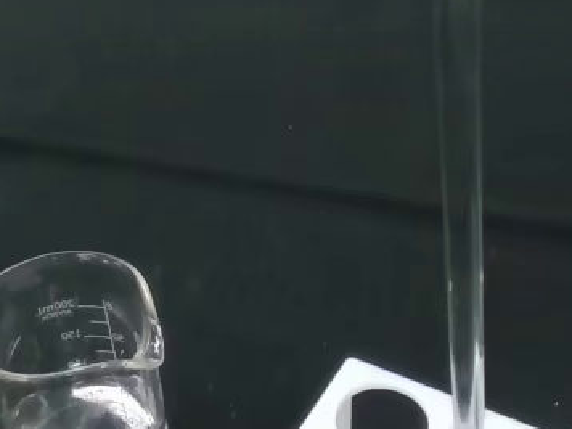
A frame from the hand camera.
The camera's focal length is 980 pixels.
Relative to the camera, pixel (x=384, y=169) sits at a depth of 592 millimeters.
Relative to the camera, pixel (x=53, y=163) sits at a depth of 605 millimeters.
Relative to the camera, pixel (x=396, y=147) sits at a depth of 610 millimeters.
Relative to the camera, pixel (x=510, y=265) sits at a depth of 520 millimeters.
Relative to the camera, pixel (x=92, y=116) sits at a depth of 645 millimeters.
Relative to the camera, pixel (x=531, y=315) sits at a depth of 491 millimeters.
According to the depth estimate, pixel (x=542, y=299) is 499 millimeters from the camera.
